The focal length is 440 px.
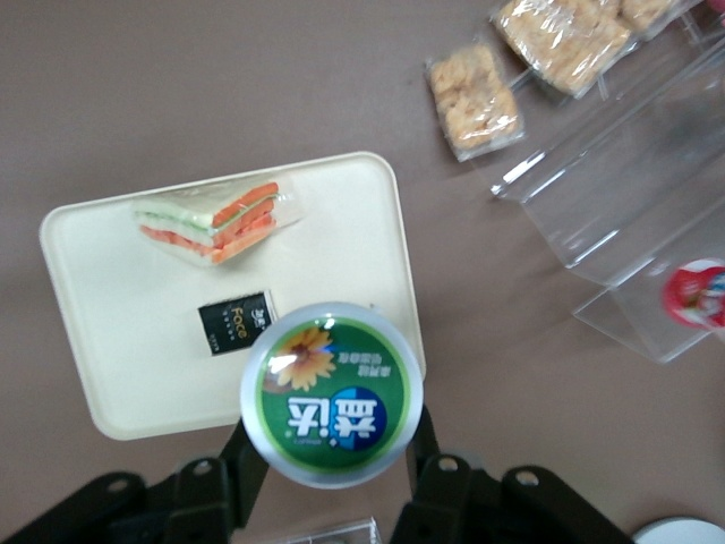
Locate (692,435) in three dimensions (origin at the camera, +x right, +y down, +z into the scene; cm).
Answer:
(37.0, 18.6, 49.2)

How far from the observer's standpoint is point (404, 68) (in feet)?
1.429

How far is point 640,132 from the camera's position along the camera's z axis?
0.440 metres

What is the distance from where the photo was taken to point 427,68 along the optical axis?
0.432 metres

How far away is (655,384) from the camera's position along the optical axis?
0.483 metres

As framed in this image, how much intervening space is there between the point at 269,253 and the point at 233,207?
0.088 meters

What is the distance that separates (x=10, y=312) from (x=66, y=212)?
13.4 cm

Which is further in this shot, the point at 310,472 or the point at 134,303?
the point at 134,303

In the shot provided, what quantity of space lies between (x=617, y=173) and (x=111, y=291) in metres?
0.554

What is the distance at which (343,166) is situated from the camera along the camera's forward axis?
17.71 inches

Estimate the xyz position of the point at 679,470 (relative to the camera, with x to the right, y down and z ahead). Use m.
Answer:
(0.360, 0.229, 0.499)

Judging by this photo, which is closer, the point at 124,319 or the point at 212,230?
the point at 212,230

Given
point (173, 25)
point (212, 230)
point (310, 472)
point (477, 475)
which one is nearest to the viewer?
point (477, 475)

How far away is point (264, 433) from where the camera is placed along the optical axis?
0.419ft

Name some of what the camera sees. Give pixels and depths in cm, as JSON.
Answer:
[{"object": "tray", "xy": [101, 306], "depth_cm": 47.9}]

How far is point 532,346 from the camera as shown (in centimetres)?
47.9

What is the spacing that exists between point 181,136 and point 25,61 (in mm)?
172

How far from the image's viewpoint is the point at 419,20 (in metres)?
0.428
